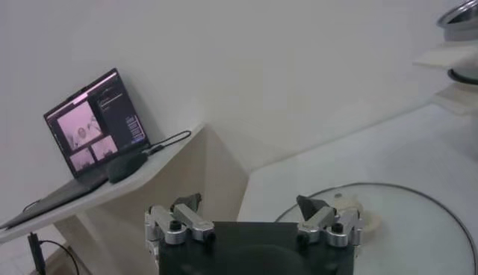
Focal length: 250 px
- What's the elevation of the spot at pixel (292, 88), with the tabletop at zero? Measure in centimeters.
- approximately 17.3 cm
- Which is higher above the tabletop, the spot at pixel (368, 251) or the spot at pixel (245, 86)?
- the spot at pixel (245, 86)
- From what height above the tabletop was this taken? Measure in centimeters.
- approximately 29.6 cm
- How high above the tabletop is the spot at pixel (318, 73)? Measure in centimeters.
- approximately 17.9 cm
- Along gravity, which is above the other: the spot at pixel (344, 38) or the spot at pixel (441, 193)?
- the spot at pixel (344, 38)
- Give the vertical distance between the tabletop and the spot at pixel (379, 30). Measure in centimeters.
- approximately 21.0 cm
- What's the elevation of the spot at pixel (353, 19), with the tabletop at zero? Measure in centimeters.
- approximately 25.9 cm
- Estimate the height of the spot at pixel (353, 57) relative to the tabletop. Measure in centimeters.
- approximately 18.0 cm
